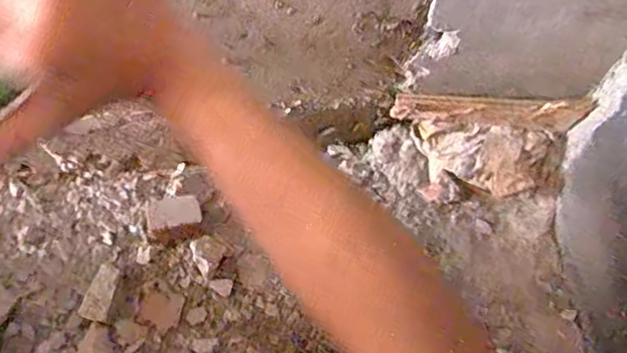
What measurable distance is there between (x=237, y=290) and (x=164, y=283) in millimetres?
90

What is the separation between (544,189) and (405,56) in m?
0.279

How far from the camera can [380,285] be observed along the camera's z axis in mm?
680

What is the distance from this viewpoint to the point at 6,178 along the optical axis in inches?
26.72

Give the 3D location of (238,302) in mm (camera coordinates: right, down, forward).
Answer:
(-92, 154, 652)

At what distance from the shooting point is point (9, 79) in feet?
0.832

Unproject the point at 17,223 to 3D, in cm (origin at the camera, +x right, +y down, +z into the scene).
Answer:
(-37.4, 5.9, 67.1)

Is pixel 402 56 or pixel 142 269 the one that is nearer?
pixel 402 56

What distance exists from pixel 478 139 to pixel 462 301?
0.204m

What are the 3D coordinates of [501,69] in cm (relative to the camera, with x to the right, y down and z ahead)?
(19.1, -10.8, 54.0)

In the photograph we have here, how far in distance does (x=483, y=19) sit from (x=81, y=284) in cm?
54.6

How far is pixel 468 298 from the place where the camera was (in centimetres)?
66.3

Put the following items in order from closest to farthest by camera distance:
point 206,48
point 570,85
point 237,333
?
point 206,48 < point 570,85 < point 237,333

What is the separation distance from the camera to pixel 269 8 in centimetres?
44.5

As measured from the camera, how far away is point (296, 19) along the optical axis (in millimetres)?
460

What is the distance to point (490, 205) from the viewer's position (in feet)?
2.235

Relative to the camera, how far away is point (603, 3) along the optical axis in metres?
0.460

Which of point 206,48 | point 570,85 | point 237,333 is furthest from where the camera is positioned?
point 237,333

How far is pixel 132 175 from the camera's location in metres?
0.701

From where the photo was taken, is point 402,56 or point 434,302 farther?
point 434,302

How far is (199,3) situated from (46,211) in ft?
1.308

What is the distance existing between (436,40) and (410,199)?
0.248 meters

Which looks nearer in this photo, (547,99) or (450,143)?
(547,99)
